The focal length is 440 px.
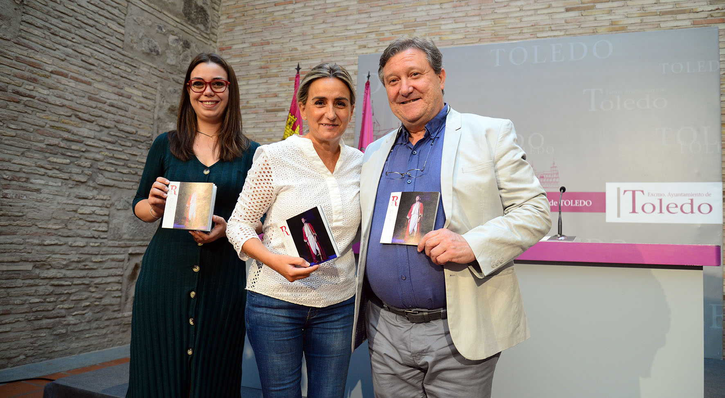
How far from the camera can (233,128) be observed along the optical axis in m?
2.01

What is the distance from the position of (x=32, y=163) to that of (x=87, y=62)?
124cm

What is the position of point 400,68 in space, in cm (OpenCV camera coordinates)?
(14, -48, 162)

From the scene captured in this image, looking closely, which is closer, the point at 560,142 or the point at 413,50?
the point at 413,50

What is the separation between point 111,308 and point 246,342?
2.86 m

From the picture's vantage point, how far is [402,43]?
64.4 inches

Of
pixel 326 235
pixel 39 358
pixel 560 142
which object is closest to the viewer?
pixel 326 235

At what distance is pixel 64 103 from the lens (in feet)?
14.5

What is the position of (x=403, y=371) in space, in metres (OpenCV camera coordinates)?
(0.14, 0.60, 1.50)

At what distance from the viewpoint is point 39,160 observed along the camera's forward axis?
13.8ft

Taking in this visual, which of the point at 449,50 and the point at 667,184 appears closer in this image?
the point at 667,184

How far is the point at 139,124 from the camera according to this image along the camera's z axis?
5273 millimetres

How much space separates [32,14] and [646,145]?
6.37 metres

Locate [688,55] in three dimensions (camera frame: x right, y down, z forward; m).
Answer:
(3.50, -1.54, 4.68)

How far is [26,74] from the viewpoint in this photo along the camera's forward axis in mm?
4086

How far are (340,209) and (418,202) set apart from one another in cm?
34

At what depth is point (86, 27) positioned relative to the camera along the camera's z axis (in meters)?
4.62

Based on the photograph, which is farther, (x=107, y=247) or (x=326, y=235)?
(x=107, y=247)

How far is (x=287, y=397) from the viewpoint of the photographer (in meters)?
1.51

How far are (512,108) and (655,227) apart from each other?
6.53ft

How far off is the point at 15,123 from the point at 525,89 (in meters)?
5.29

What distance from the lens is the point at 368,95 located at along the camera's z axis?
220 inches

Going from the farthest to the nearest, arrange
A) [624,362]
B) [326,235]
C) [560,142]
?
[560,142], [624,362], [326,235]
